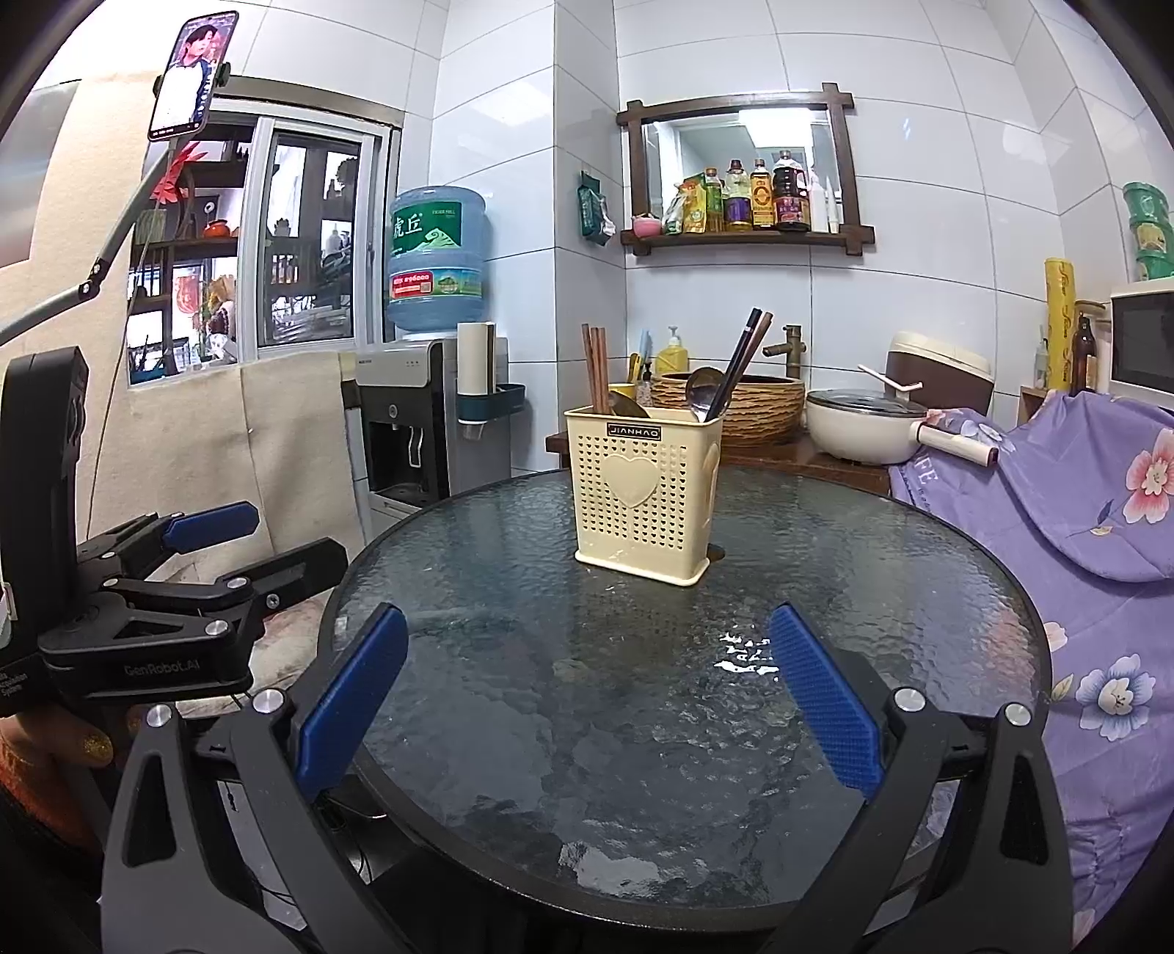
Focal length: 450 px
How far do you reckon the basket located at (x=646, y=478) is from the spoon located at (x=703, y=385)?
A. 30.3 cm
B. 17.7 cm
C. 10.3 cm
C
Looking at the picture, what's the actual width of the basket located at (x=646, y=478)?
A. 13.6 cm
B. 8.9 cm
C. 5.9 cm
A
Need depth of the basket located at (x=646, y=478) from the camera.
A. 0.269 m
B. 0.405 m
B
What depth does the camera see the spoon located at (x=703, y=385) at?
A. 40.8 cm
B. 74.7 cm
A
